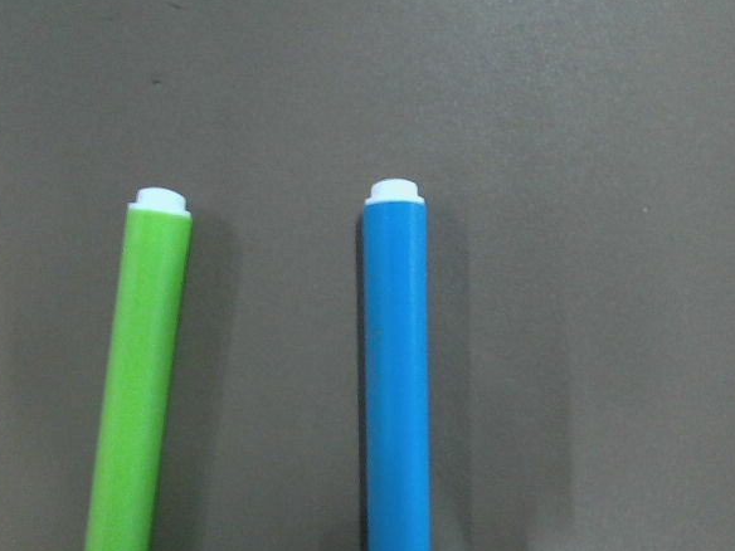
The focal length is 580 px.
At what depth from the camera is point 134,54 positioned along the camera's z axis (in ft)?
0.515

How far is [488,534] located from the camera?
0.154 m

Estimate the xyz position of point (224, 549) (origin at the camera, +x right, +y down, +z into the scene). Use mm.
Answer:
(-38, 72, 154)

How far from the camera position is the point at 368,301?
0.479 ft

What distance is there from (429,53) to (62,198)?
10.7cm

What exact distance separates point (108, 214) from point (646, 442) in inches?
6.14

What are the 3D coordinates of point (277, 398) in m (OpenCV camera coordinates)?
(-0.024, 0.033, 0.154)

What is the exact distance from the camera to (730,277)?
156mm

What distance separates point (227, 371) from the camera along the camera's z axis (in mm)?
155

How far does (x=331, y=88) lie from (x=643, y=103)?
84 millimetres

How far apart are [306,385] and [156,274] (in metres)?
0.048

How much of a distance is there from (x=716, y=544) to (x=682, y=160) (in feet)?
0.337

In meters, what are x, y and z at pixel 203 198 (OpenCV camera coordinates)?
(-0.044, -0.021, 0.156)

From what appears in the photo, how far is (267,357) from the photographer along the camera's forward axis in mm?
155

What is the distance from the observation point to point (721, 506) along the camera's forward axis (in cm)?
15.4

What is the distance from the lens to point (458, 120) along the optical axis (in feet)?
0.514

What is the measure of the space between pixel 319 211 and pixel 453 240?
0.037 m

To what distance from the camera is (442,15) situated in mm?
157
